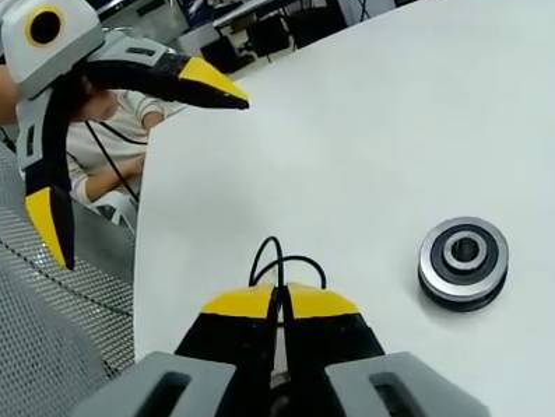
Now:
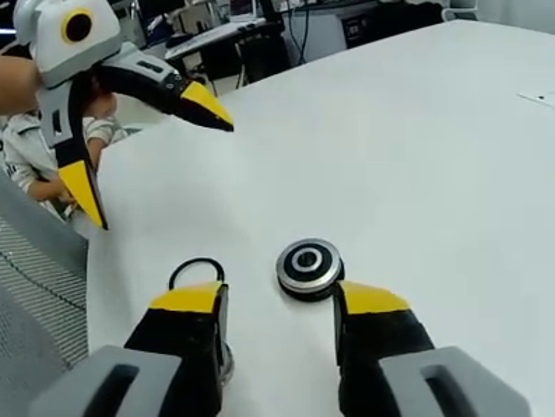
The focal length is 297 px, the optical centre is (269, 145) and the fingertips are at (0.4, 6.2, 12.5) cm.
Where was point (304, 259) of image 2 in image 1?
[458, 249]
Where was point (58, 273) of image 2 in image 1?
[98, 277]
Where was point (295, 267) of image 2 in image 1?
[449, 262]
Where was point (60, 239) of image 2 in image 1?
[100, 235]
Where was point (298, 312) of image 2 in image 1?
[447, 325]
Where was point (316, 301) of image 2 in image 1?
[468, 312]
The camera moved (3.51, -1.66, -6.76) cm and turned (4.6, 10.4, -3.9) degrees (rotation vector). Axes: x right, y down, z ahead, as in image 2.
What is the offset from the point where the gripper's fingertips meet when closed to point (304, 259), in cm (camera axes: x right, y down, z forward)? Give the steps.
Same point in image 1: (458, 249)
Lens distortion: too large to triangulate
Depth by eye ≈ 17.8 cm
Right of the camera ≈ 2.2 cm
Down from the camera ≈ 7.3 cm
From the fingertips = (right, down, depth) - fingertips = (2.2, 7.3, 17.8) - (0.4, 6.2, 12.5) = (1.8, 1.1, 5.3) cm
If I closed now, would that point be between the fingertips? no
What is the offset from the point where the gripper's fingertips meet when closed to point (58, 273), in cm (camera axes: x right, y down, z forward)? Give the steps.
Same point in image 1: (98, 277)
Lens distortion: too large to triangulate
Depth by eye ≈ 21.4 cm
Right of the camera ≈ -20.7 cm
Down from the camera ≈ 12.5 cm
From the fingertips = (right, down, depth) - fingertips = (-20.7, 12.5, 21.4) - (0.4, 6.2, 12.5) = (-21.1, 6.3, 8.9) cm
If I closed now, would that point be between the fingertips? no
